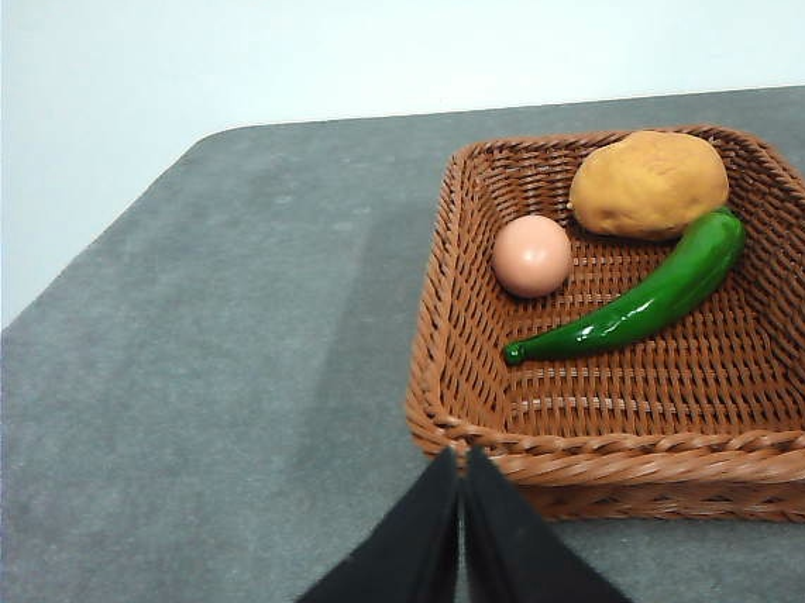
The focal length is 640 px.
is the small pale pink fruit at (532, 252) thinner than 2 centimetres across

No

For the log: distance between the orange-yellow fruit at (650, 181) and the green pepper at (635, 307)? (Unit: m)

0.093 metres

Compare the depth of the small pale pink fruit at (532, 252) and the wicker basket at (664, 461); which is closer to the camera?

The wicker basket

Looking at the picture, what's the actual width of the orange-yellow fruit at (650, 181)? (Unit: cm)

6.4 centimetres

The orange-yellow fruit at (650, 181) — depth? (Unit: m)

0.363 metres

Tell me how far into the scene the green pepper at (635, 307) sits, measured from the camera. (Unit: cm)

30.9 centimetres

